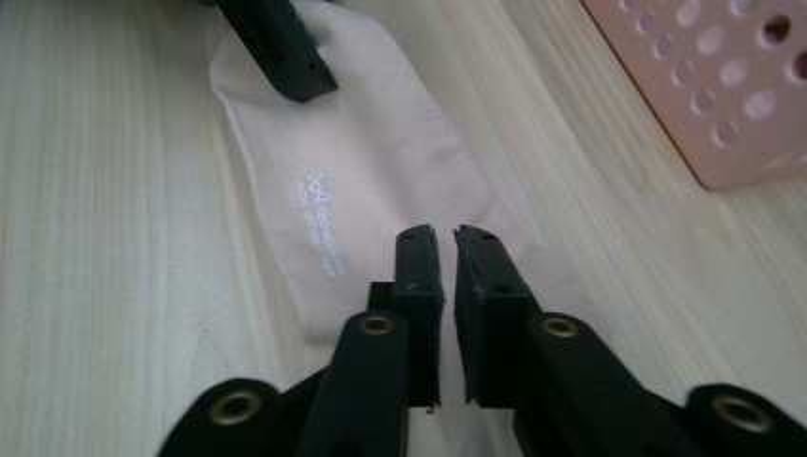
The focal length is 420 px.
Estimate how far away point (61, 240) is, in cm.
13.6
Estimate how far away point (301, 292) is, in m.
0.123
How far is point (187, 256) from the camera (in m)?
0.137
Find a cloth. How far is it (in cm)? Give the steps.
Position in the image: (362, 172)
Opposite edges: (293, 306), (475, 165)
Size in the image = √((475 − 293)² + (306 − 165)²) = 230 px
Physical size ≈ 7.7 cm
Distance = focal length × physical size ÷ size in the image = 420 × 7.7 ÷ 230 = 14.1 cm
